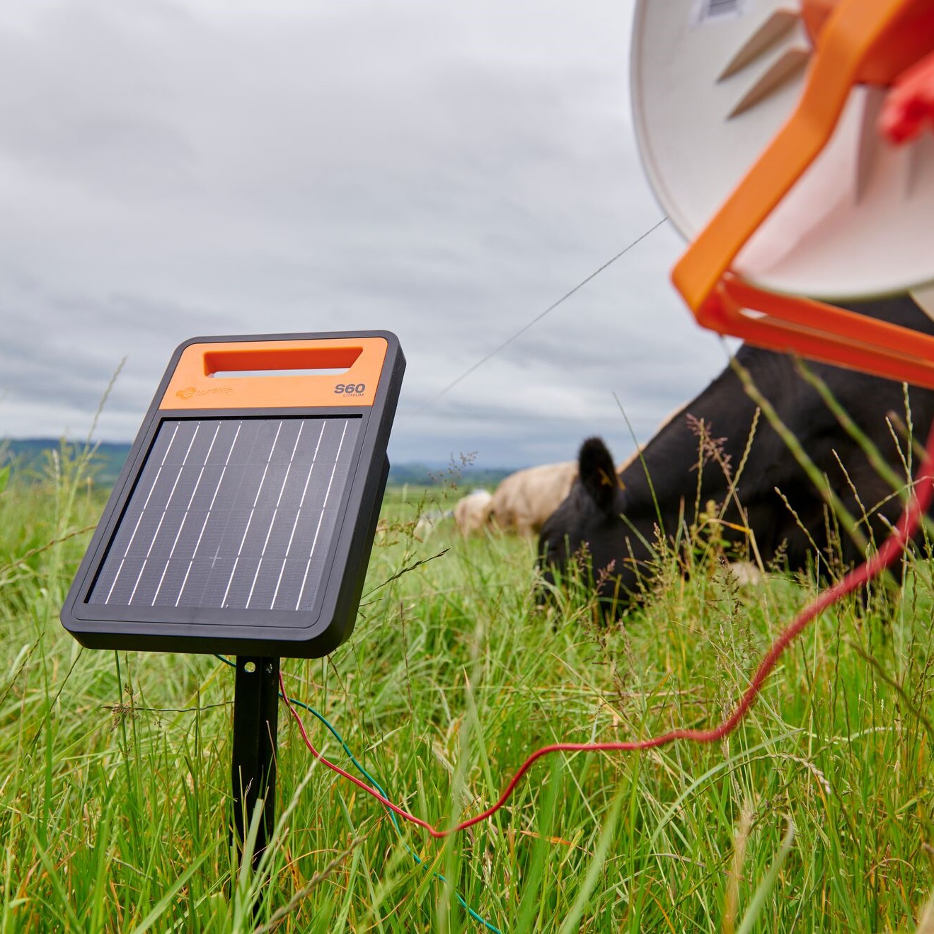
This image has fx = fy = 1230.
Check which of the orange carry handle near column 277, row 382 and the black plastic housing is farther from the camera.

The orange carry handle.

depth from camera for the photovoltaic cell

About 1126 millimetres.

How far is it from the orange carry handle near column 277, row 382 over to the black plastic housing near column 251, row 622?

About 277 millimetres.

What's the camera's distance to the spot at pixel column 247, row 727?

About 1088 millimetres.

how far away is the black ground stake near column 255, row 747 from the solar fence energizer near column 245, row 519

About 204 millimetres.

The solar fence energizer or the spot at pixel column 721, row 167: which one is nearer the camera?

The spot at pixel column 721, row 167.

